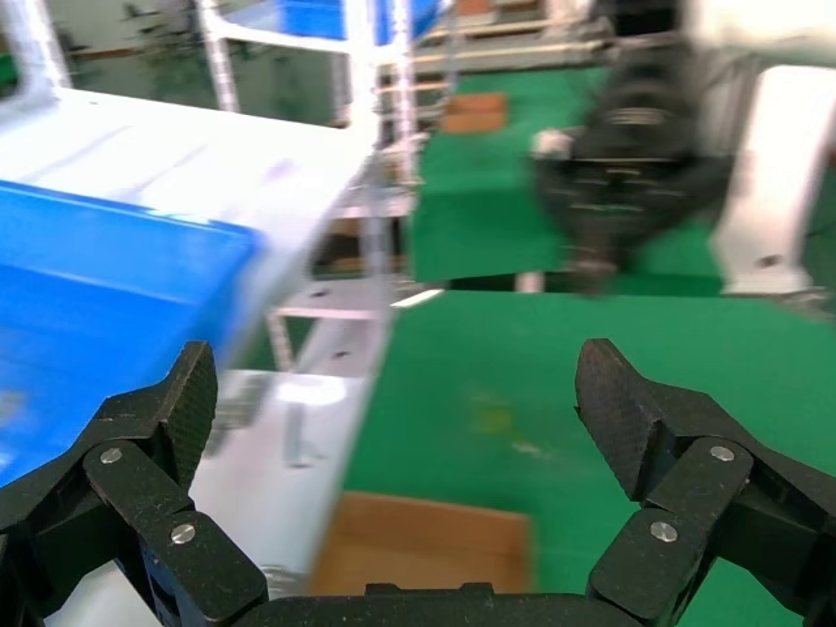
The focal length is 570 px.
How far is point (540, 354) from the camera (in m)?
0.734
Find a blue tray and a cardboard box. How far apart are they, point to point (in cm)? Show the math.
Blue tray: at (62, 260), depth ≈ 45.7 cm
Cardboard box: at (429, 542), depth ≈ 53.8 cm
Gap in the image plane ≈ 40.2 cm
Depth gap = 53.8 - 45.7 = 8.1 cm
Total distance = √(gap in the image plane² + depth gap²) = √(40.2² + 8.1²) = 41.0 cm
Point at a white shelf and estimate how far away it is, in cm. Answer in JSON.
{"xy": [140, 144], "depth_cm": 63.9}
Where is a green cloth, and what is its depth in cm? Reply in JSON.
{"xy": [506, 379], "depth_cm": 70.3}
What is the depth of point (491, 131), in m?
1.531
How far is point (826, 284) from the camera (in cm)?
219.5
